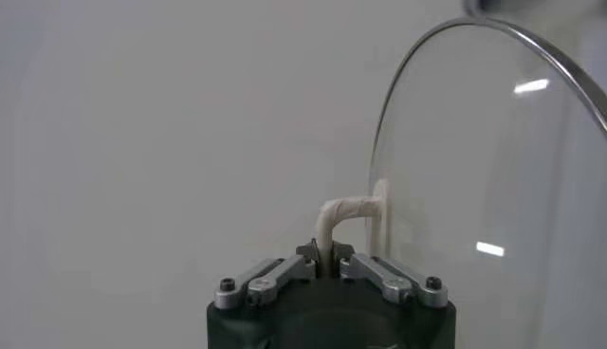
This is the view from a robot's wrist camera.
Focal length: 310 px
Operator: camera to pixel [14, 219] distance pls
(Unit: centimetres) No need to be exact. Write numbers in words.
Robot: Sixty centimetres
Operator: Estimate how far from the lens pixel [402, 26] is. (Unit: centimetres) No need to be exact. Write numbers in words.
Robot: Fifty-one centimetres
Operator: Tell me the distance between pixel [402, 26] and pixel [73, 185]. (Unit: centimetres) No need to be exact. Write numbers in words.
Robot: Sixty-six centimetres
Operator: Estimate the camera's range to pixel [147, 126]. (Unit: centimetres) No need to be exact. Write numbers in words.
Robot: Fifty-seven centimetres
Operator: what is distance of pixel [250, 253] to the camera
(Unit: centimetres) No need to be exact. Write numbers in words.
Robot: Fifty-four centimetres
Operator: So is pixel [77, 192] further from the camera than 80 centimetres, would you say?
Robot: No
